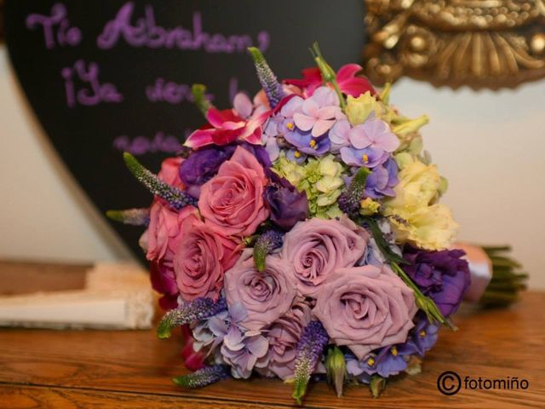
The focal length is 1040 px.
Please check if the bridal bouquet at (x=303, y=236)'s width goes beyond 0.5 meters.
No
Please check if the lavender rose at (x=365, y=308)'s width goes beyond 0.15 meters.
No
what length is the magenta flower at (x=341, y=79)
My estimate is 6.5 centimeters.
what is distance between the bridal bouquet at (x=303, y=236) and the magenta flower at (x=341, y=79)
Roughly 14.3 centimeters in a straight line.
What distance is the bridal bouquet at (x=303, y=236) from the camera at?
Somewhere near 74.2 centimeters.
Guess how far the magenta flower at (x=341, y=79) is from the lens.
Roughly 81.2 centimeters.
